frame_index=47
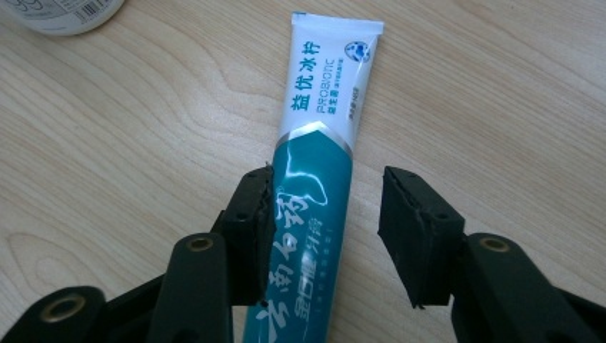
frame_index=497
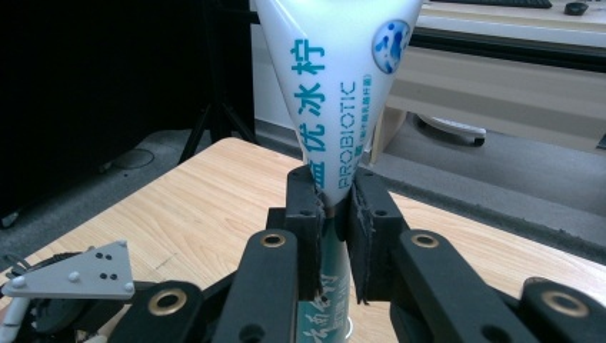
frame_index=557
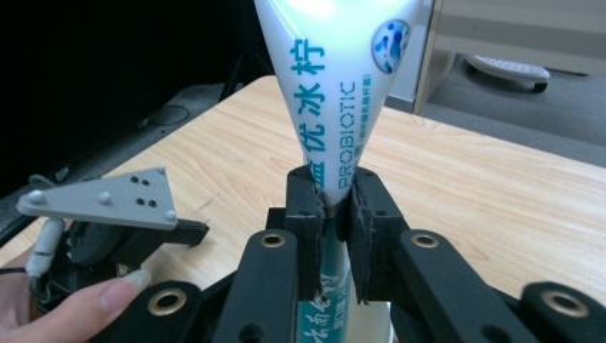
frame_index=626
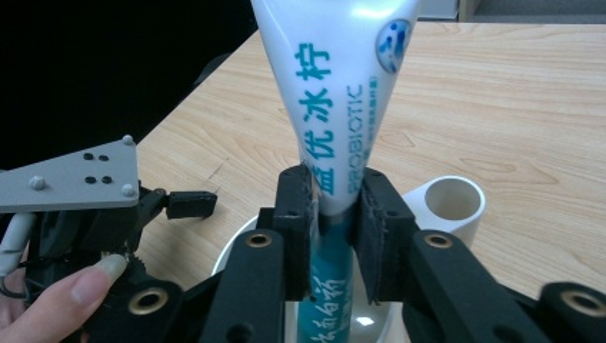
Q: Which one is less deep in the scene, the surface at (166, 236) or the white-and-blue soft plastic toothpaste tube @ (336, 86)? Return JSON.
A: {"result": "white-and-blue soft plastic toothpaste tube @ (336, 86)"}
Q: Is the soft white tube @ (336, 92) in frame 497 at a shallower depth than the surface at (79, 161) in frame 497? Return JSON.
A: {"result": true}
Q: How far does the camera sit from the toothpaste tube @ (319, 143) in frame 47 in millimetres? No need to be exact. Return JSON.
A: {"result_mm": 129}
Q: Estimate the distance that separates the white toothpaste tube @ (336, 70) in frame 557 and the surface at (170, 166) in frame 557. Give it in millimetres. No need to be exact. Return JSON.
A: {"result_mm": 376}
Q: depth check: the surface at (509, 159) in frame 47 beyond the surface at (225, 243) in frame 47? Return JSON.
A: {"result": true}
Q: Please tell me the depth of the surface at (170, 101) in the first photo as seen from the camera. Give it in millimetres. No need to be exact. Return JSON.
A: {"result_mm": 157}
